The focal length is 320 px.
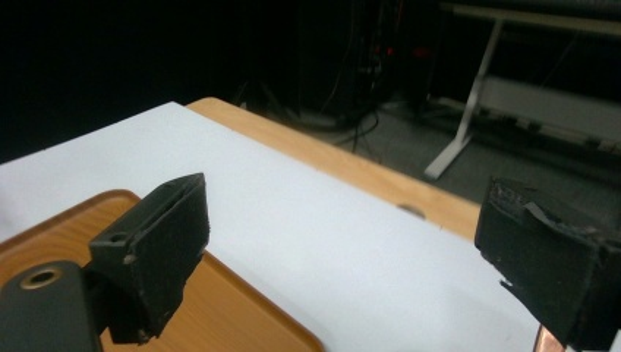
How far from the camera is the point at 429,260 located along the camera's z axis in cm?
37.3

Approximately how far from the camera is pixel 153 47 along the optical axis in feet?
3.903

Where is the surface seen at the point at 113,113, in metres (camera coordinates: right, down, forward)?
(-0.701, -0.221, 1.130)

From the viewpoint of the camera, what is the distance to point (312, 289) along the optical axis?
34.1 centimetres

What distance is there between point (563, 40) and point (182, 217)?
6.571ft

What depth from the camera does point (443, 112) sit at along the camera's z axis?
211.0cm

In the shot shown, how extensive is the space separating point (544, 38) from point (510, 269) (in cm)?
193.3

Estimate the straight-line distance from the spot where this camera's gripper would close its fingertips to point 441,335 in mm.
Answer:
268

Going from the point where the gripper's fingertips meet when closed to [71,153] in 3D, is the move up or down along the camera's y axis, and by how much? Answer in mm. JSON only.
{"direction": "up", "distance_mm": 44}

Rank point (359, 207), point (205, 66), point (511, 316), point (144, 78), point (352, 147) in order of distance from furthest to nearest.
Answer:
point (352, 147) > point (205, 66) > point (144, 78) > point (359, 207) > point (511, 316)

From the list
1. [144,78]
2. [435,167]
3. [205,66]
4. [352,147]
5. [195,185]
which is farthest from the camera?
[352,147]

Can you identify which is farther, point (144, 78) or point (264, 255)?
point (144, 78)

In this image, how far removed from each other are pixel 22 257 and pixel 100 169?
173mm

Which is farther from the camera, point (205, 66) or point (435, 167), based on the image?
point (435, 167)

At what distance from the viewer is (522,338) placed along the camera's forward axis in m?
0.303

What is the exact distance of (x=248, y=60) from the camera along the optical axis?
5.278 feet

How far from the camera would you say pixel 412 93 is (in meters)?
2.102

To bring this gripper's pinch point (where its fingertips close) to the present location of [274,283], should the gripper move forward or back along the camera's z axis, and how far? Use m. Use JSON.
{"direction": "forward", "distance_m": 0.233}

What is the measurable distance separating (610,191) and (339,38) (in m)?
1.464

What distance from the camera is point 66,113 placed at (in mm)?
1000

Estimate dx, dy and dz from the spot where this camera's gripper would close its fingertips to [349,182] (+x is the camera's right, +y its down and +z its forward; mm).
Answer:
(55, 5, 408)

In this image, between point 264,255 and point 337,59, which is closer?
point 264,255

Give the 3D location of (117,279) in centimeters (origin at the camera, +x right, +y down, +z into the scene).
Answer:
(-3.8, 2.0, 6.2)

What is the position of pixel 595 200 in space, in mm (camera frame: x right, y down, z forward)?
(1296, 112, 1435)

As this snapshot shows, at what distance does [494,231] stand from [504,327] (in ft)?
0.989

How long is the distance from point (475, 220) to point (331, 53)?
1308mm

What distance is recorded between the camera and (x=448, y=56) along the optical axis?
1.863m
